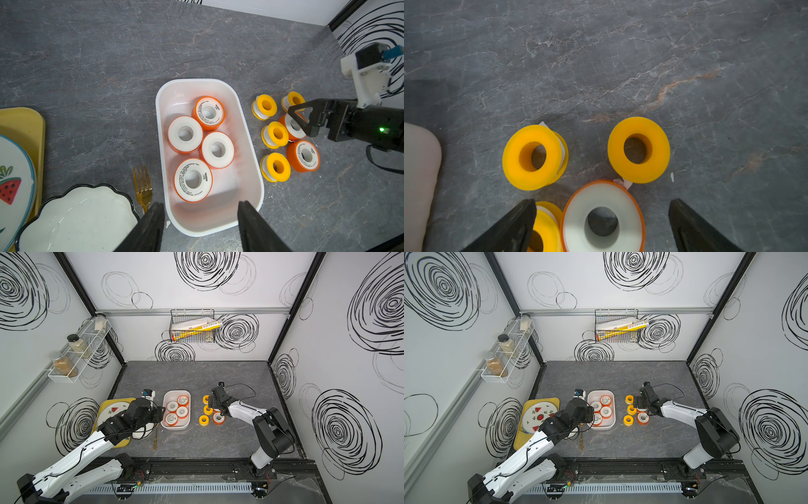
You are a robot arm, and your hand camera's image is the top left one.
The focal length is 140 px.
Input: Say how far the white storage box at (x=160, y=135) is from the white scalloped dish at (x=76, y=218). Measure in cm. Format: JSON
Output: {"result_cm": 17.0}
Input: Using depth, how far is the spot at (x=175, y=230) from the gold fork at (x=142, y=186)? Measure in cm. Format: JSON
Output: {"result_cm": 9.1}
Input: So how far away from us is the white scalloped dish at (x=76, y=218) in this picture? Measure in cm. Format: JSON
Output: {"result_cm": 21.3}
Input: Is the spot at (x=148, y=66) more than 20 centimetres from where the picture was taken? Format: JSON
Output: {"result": true}
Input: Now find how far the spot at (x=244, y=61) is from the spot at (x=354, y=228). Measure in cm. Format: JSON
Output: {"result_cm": 47.5}
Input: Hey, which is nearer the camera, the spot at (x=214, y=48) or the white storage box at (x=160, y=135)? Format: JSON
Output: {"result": "white storage box at (x=160, y=135)"}
